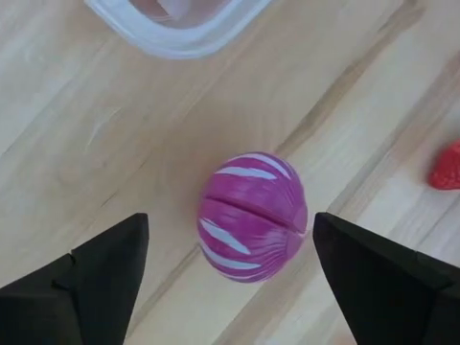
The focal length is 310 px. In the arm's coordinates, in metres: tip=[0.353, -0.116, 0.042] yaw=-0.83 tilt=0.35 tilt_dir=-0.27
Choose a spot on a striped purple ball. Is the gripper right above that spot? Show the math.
Striped purple ball: at (253, 216)
Spot straight below the gripper: (232, 227)
Gap right in the image ≈ 0.008 m
Gap up in the image ≈ 0.004 m
Image right, in the arm's axes = (cos(yaw), sin(yaw)) = (cos(-0.83), sin(-0.83)) = (0.675, -0.738)
Image up, in the arm's axes = (-sin(yaw), cos(yaw)) = (0.738, 0.675)
Move = gap right × image right + gap up × image up = 0.008 × (0.675, -0.738) + 0.004 × (0.738, 0.675) = (0.008, -0.003) m
New position = tip + move = (0.353, -0.116) + (0.008, -0.003) = (0.361, -0.119) m
Distance to move = √(0.008² + (-0.003)²) = 0.009 m
Lined up (within 0.02 m)? 0.009 < 0.02, so yes
